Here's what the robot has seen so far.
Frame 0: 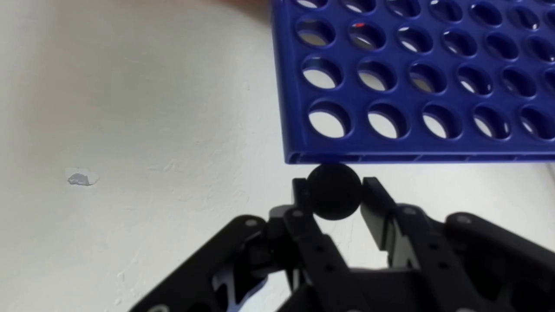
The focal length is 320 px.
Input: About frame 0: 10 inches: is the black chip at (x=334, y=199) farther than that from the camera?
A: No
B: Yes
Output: A
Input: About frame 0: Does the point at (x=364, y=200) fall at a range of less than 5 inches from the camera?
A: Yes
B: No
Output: B
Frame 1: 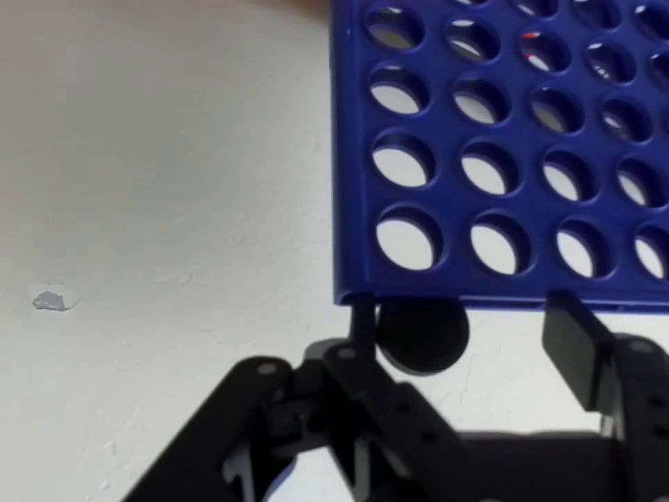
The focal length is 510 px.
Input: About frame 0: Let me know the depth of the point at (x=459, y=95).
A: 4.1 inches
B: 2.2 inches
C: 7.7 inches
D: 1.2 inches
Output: C
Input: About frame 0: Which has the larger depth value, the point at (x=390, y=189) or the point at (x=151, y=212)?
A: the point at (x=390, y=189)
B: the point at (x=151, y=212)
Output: A
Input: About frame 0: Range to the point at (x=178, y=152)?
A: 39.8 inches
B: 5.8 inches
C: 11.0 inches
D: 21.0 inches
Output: C
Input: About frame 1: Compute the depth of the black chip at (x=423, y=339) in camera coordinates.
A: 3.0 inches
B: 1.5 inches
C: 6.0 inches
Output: C
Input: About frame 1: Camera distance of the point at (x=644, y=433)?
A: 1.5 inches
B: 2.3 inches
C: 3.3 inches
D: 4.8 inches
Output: C
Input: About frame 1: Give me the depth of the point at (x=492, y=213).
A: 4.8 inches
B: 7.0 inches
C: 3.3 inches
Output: B
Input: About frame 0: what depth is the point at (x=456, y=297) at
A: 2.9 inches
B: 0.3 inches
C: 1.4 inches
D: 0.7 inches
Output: A
